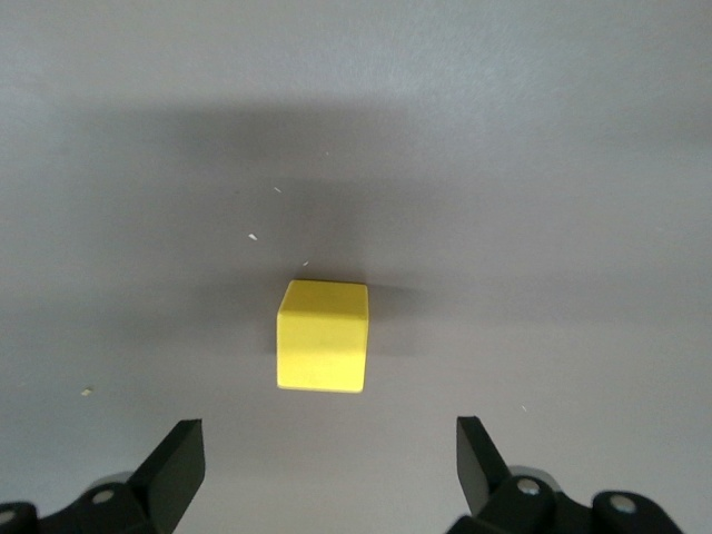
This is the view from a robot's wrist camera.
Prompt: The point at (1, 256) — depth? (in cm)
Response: 27.0 cm

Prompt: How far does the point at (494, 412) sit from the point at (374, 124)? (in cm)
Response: 21.7 cm

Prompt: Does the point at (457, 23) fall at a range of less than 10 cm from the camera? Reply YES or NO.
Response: NO

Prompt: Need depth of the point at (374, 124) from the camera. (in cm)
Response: 23.9 cm

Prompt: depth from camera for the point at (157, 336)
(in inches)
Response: 11.4 in

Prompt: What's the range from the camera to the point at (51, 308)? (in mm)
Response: 284 mm

